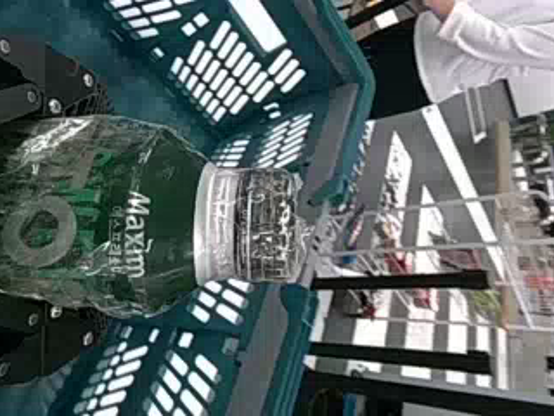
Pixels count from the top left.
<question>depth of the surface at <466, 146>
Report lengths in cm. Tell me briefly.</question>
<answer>Looking through the camera, the surface at <466, 146> is about 558.0 centimetres away.</answer>
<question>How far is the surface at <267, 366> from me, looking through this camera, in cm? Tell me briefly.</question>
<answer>The range from the camera to the surface at <267, 366> is 24.4 centimetres.</answer>
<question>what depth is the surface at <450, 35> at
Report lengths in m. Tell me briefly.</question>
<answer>The range from the camera to the surface at <450, 35> is 1.096 metres.</answer>
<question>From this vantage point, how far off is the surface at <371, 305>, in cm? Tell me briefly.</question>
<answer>The distance between the lens and the surface at <371, 305> is 235.4 centimetres.</answer>
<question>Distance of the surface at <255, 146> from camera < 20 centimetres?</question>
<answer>No.</answer>
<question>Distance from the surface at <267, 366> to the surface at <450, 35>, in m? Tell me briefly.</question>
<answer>Taking depth into account, the surface at <450, 35> and the surface at <267, 366> are 1.158 metres apart.</answer>
